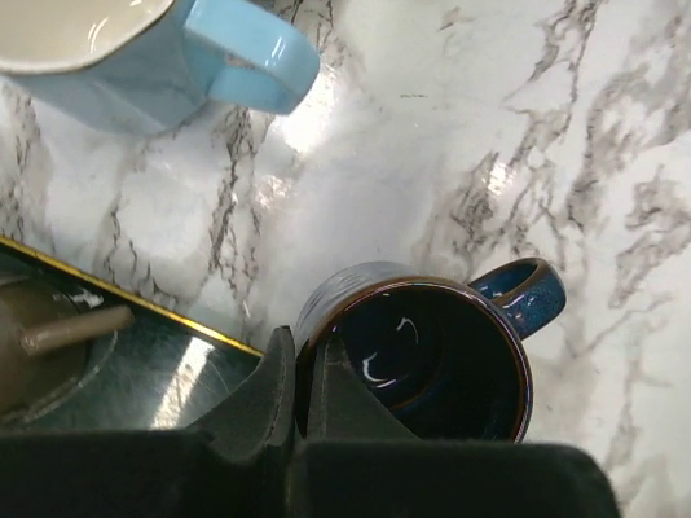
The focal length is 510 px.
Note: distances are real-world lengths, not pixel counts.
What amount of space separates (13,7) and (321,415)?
0.141 meters

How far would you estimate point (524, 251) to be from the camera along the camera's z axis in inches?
10.04

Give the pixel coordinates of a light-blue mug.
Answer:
[111,40]

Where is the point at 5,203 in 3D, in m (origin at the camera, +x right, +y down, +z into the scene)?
(-0.153, -0.025, 0.225)

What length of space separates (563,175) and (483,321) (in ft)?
0.487

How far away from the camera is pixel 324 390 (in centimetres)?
9.6

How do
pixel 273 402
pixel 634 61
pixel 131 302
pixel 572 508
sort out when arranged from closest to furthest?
pixel 572 508 → pixel 273 402 → pixel 131 302 → pixel 634 61

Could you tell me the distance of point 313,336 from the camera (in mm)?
126

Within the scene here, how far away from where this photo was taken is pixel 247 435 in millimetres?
74

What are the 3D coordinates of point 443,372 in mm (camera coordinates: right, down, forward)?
(33, 38, 171)

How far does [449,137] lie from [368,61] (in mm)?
53

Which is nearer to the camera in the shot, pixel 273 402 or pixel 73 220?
pixel 273 402

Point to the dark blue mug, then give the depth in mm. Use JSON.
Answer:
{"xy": [435, 358], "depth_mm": 174}

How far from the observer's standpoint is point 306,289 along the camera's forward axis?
0.242 metres

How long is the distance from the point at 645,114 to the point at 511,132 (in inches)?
2.83

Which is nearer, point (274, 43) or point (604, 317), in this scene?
point (274, 43)

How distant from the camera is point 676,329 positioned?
266mm

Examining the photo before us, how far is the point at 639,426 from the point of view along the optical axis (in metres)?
0.264

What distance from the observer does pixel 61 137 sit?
22.7 centimetres
